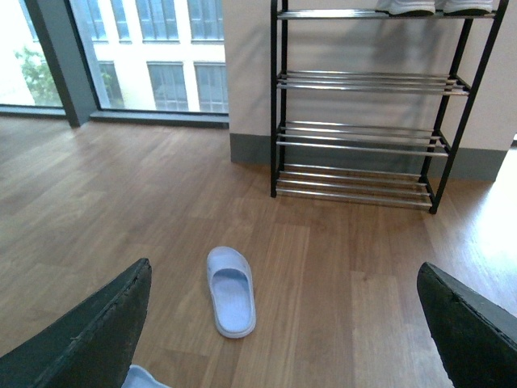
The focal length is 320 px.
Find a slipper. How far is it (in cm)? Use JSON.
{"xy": [229, 271], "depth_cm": 78.4}
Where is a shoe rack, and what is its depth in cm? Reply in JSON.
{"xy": [320, 181], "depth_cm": 118.4}
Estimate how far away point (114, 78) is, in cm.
179.1
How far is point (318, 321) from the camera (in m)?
0.697
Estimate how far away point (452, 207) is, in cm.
105.0
